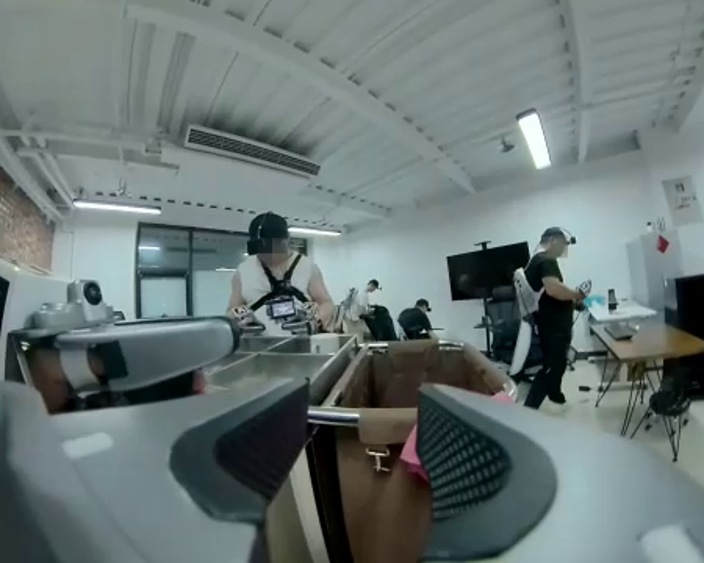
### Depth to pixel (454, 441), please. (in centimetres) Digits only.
7.3

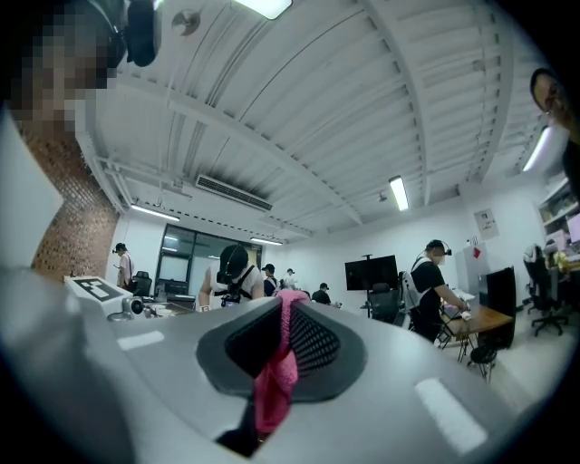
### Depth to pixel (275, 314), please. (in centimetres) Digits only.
8.7

